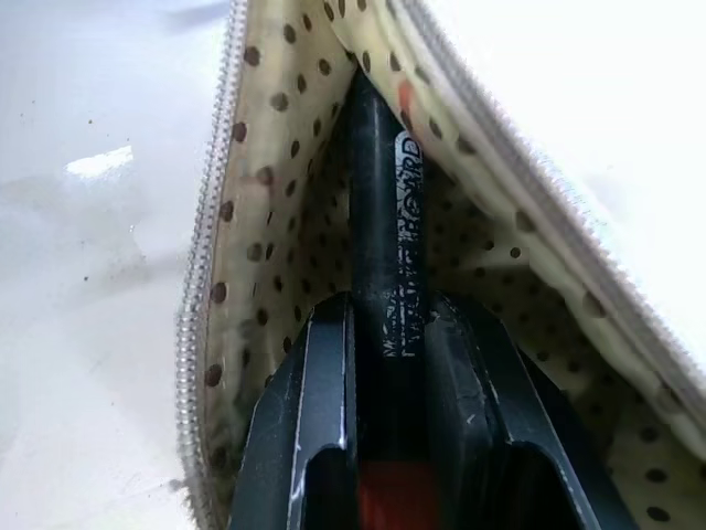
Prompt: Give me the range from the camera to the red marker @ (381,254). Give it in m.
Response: 0.09 m from the camera.

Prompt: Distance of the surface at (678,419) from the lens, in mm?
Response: I'd estimate 64 mm.

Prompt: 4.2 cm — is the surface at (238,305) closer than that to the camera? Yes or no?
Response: No.

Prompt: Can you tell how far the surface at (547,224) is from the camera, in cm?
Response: Estimated at 7 cm.

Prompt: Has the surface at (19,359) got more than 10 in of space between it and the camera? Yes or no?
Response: No.

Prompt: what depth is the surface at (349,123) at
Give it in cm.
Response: It's about 9 cm away.

